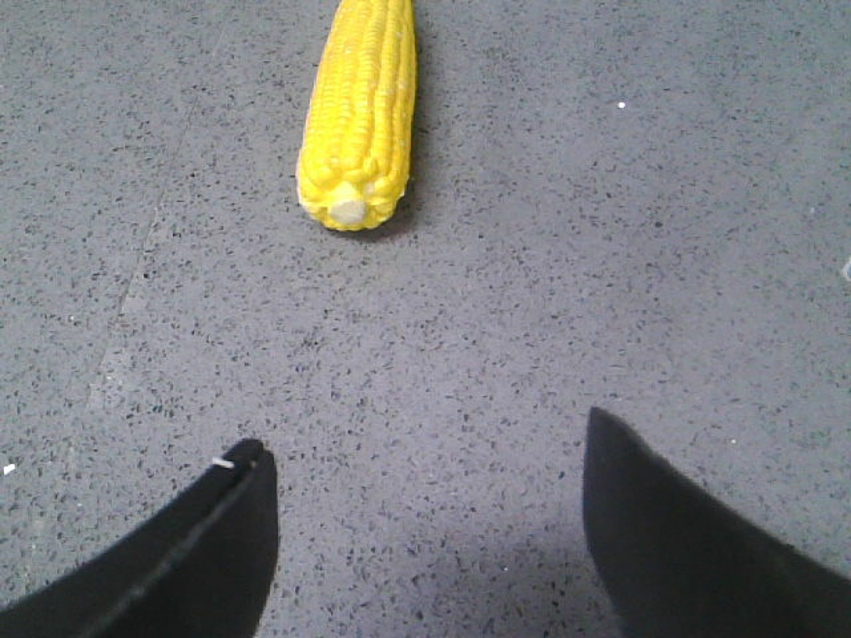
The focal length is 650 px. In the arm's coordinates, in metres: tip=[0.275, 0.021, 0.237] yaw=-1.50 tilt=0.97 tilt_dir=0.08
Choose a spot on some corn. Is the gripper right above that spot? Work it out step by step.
Corn: at (355, 149)
Going straight down, the gripper lands at: (449, 614)
Offset right in the image ≈ -0.030 m
Offset up in the image ≈ 0.165 m
Image right, in the arm's axes = (cos(yaw), sin(yaw)) = (cos(-1.50), sin(-1.50)) = (0.071, -0.997)
Image up, in the arm's axes = (-sin(yaw), cos(yaw)) = (0.997, 0.071)
Move = offset right * image right + offset up * image up = -0.030 * (0.071, -0.997) + 0.165 * (0.997, 0.071) = (0.162, 0.042) m
Target = tip + move = (0.275, 0.021) + (0.162, 0.042) = (0.437, 0.063) m
Distance to move = sqrt(0.162^2 + 0.042^2) = 0.167 m
Lined up (within 0.02 m)? 0.167 >= 0.02, so no
